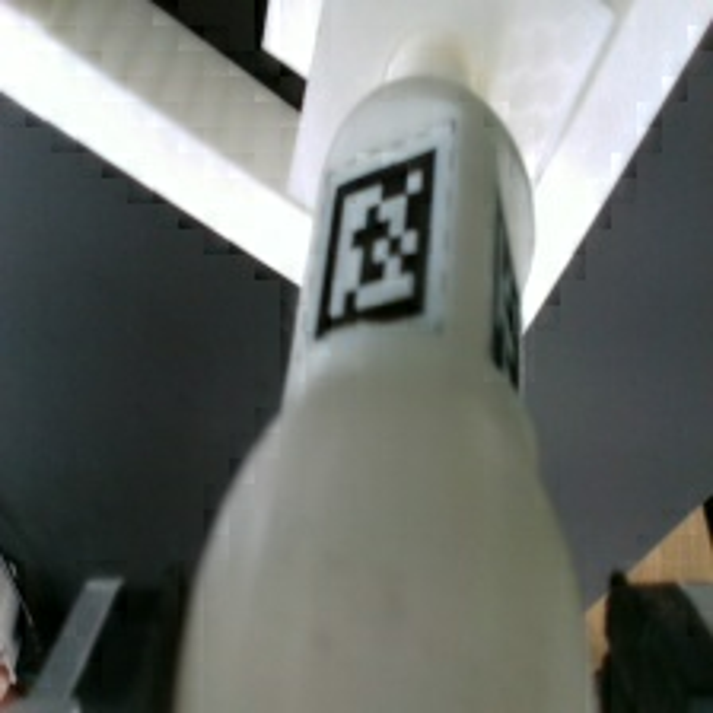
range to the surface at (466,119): 98 mm
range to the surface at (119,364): 273 mm
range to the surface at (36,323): 266 mm
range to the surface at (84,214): 229 mm
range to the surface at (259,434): 282 mm
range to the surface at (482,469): 69 mm
